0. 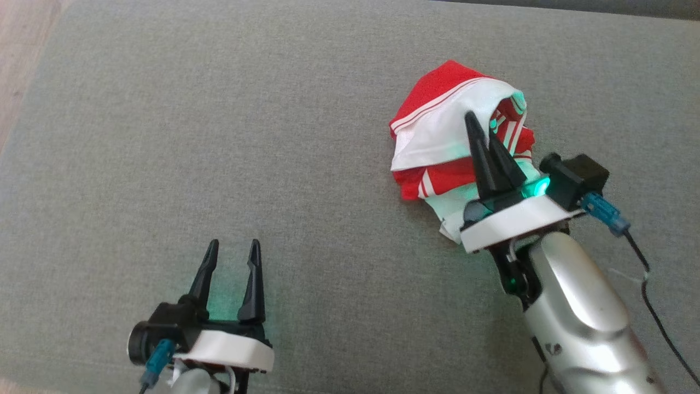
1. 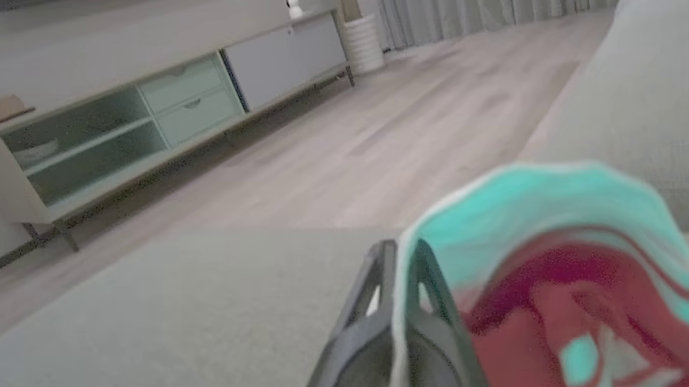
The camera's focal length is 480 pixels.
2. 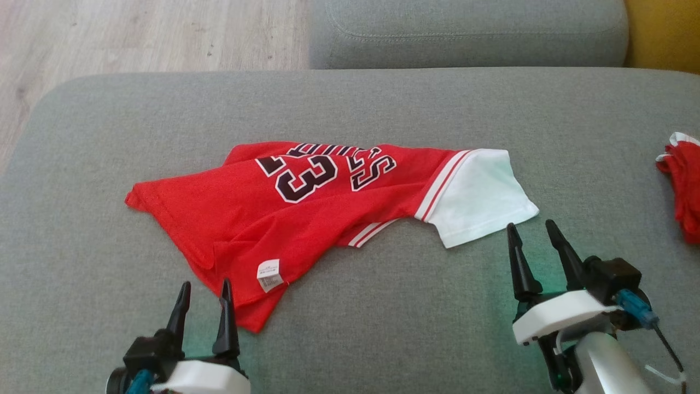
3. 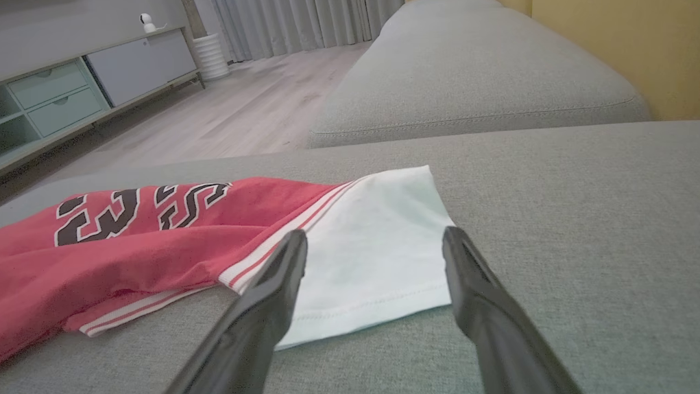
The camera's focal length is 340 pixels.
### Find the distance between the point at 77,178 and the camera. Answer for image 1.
Roughly 199 centimetres

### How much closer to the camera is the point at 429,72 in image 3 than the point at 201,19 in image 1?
200 centimetres

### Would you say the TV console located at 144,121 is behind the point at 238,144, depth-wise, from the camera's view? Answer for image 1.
No

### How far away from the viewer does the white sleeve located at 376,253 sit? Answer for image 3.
Roughly 20 centimetres

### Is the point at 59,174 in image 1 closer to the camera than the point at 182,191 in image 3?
No

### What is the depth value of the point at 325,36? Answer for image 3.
Roughly 352 centimetres

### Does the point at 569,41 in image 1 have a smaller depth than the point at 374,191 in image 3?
No

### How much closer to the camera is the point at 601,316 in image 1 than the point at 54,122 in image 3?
171 centimetres

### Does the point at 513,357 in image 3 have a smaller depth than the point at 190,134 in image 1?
Yes

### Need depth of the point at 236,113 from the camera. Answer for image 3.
Roughly 207 centimetres

